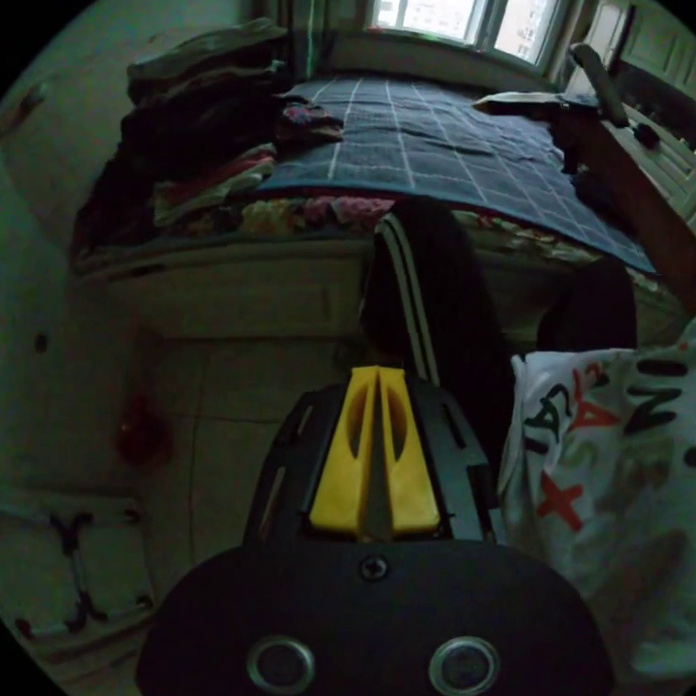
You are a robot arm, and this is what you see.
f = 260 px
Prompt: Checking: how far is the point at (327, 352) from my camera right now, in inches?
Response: 42.2 in.

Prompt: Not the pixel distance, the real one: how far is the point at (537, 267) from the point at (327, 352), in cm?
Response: 83.1 cm.

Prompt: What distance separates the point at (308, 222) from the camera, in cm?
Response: 58.2 cm.

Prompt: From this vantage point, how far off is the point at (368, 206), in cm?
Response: 57.9 cm.

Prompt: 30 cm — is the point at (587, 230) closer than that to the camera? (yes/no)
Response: No.

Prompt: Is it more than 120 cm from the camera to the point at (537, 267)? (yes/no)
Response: No.

